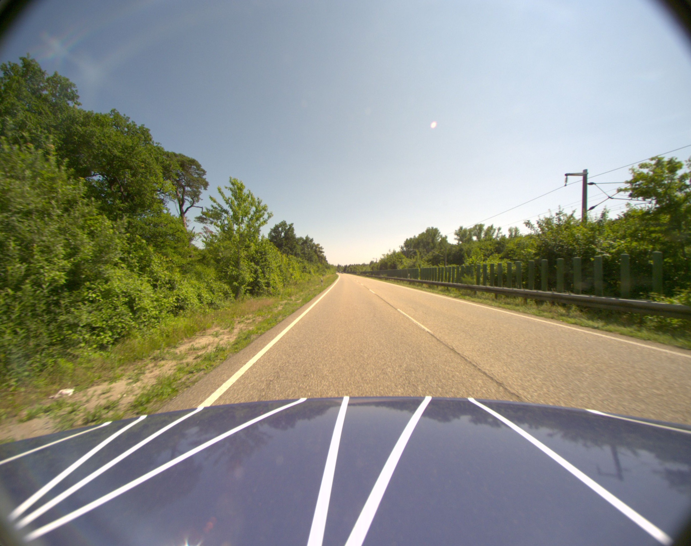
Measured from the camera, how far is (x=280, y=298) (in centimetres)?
1569

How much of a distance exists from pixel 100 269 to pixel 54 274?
2.71ft

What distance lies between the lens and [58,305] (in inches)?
188

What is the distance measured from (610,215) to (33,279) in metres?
19.0

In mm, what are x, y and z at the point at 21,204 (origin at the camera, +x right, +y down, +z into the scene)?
(-5408, -1184, 4039)

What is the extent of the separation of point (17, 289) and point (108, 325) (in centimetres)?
140

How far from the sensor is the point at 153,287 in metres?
7.33

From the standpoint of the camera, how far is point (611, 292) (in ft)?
29.2

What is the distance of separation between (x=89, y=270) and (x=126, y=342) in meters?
1.66

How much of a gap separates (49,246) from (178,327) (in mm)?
2859

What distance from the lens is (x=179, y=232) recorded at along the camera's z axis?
25713 millimetres

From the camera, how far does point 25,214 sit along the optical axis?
169 inches

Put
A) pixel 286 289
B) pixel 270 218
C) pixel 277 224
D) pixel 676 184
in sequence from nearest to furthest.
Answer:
pixel 676 184 → pixel 270 218 → pixel 286 289 → pixel 277 224

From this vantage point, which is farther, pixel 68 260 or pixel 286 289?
pixel 286 289

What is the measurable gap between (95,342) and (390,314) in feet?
27.0

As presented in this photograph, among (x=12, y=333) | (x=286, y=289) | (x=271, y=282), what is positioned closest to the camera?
(x=12, y=333)

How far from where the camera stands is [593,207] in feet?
63.4

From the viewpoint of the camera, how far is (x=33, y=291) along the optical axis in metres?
4.36

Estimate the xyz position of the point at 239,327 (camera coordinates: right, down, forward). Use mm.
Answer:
(-3813, 1829, 8611)

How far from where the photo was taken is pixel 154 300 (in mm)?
6550

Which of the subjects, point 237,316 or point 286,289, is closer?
point 237,316

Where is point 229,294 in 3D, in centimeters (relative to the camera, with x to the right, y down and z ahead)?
(-677, 107, 1396)

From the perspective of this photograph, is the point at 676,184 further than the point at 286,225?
No
